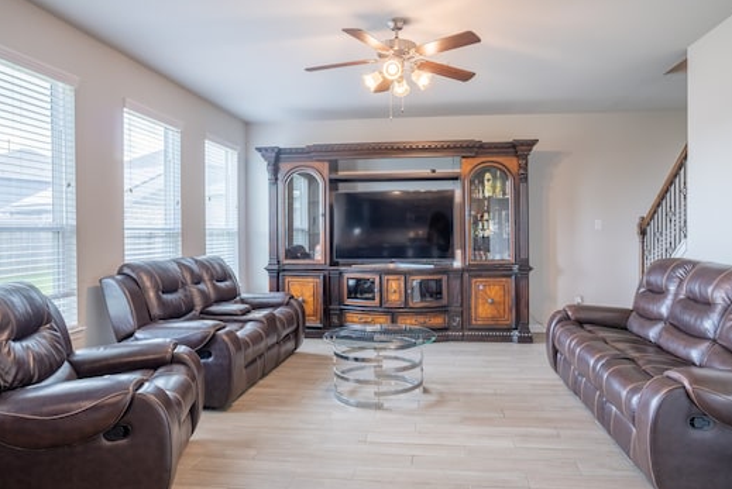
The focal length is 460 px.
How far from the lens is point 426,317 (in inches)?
207

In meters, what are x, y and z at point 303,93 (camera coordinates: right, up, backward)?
(-0.65, 1.60, -4.86)

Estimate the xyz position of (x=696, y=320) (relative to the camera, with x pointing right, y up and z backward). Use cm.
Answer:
(200, -46, -273)

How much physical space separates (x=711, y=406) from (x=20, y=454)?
9.22ft

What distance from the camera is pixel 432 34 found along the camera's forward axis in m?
3.38

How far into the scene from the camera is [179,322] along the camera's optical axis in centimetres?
346

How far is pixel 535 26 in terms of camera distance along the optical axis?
10.6 ft

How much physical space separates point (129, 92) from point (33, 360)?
2508 mm

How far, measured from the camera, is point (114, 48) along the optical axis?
369 centimetres

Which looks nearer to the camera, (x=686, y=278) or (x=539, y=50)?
(x=686, y=278)

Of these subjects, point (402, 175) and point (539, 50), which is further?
point (402, 175)

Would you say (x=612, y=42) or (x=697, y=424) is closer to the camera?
(x=697, y=424)

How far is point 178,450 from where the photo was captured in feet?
6.84

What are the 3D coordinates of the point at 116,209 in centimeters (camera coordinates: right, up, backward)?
(-200, 28, -375)

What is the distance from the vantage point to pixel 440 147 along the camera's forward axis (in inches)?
206

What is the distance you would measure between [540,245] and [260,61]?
3.93 meters

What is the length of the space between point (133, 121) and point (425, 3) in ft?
8.71

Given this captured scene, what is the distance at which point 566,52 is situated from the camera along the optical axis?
12.2 ft

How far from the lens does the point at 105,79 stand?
3.61m

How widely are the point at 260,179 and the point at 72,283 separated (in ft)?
10.7

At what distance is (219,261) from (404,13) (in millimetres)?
2960

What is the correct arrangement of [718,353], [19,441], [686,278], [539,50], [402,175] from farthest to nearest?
1. [402,175]
2. [539,50]
3. [686,278]
4. [718,353]
5. [19,441]

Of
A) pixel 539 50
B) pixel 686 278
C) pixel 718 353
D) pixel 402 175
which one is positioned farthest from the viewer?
pixel 402 175
